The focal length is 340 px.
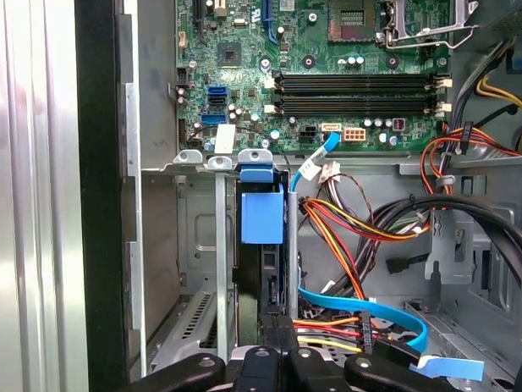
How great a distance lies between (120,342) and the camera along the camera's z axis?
0.158 m

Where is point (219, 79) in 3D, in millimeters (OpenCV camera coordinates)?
(-38, -106, 304)

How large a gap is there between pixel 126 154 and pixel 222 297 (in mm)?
87

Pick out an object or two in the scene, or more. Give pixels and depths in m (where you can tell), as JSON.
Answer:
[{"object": "flat blue cable", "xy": [371, 307]}, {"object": "disk", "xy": [264, 277], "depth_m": 0.176}]

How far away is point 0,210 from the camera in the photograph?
1.094 ft

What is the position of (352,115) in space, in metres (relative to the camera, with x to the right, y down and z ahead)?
(0.082, -0.071, 0.299)

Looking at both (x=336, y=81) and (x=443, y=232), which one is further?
(x=336, y=81)

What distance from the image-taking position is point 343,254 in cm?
25.4

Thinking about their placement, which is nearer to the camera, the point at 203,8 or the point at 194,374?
the point at 194,374

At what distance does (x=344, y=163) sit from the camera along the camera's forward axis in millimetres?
316

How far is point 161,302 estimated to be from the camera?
0.253 metres

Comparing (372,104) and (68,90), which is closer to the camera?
(372,104)

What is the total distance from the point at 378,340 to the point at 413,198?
161 millimetres

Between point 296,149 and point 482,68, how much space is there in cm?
16.9

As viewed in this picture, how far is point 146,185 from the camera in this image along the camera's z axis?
233 mm

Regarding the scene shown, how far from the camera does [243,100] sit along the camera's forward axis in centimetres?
30.5

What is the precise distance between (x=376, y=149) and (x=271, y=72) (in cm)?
11.7

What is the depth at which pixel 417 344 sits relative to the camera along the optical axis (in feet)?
0.476
